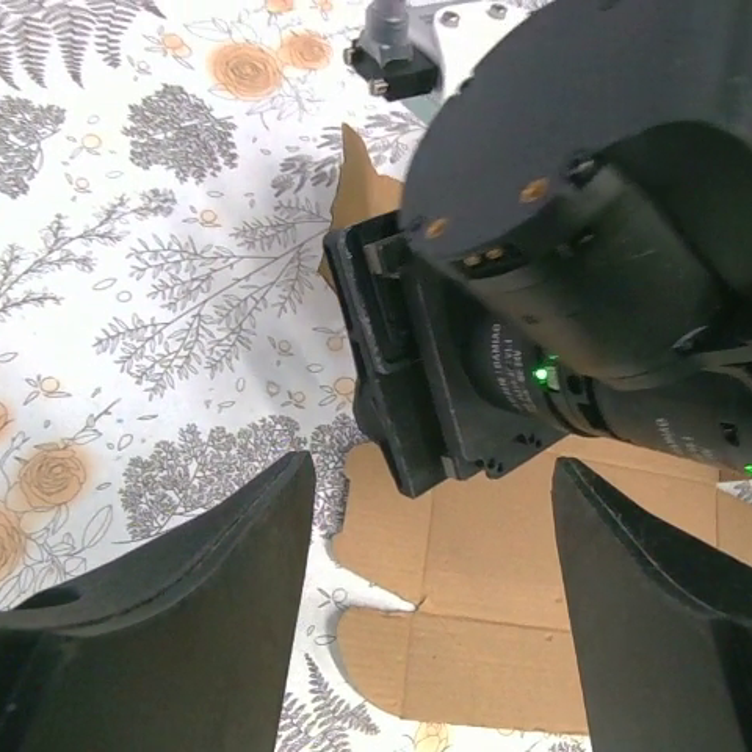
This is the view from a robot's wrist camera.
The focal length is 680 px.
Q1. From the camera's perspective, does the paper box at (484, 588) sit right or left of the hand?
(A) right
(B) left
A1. (A)

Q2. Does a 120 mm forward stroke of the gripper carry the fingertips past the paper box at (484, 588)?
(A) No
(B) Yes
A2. (B)

